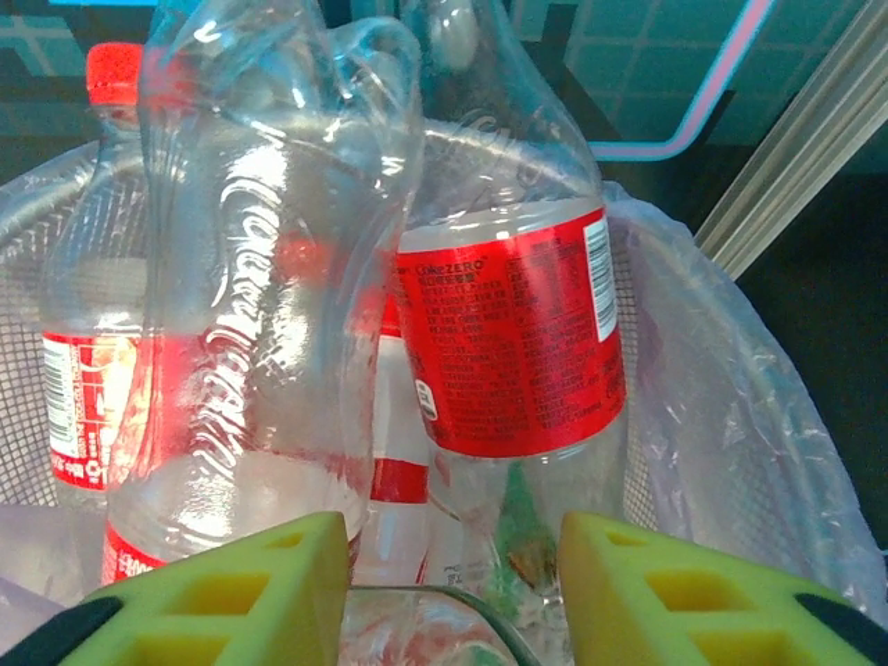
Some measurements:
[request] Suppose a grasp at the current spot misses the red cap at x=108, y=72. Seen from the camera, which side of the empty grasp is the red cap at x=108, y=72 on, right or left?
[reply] Left.
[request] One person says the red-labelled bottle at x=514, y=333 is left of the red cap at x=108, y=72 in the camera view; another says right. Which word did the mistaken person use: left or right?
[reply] Left.
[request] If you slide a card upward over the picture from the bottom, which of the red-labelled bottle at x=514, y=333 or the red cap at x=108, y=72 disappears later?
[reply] The red cap.
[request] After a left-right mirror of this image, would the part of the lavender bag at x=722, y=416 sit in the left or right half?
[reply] Left.
